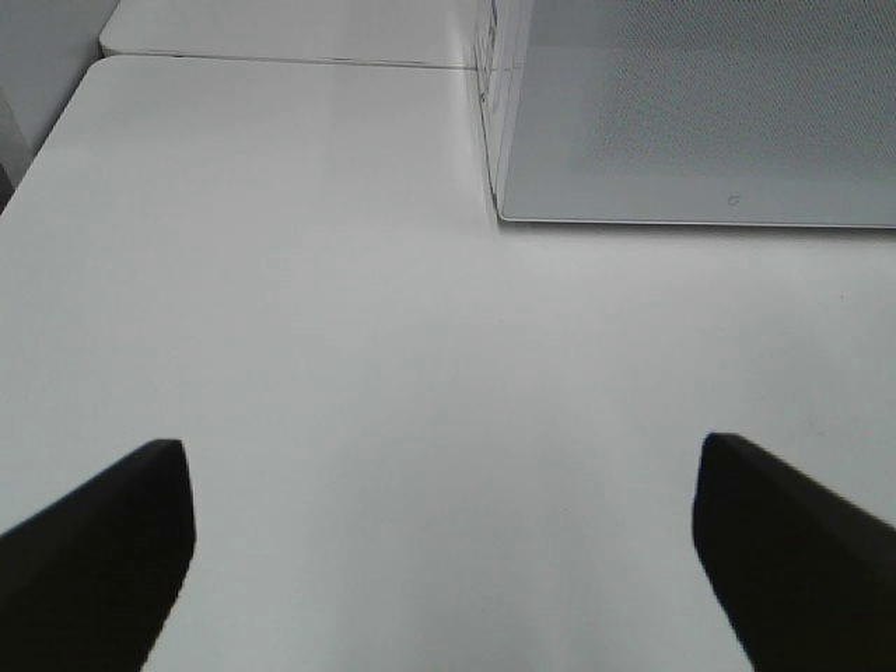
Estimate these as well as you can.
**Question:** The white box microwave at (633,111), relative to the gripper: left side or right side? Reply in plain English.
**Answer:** Horizontally, the white box microwave at (633,111) is offset from the gripper to the right.

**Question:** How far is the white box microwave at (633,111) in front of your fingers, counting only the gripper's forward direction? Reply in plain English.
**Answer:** Moving straight along its axis, the tool tip reaches the level of the white box microwave at (633,111) after 36.5 cm.

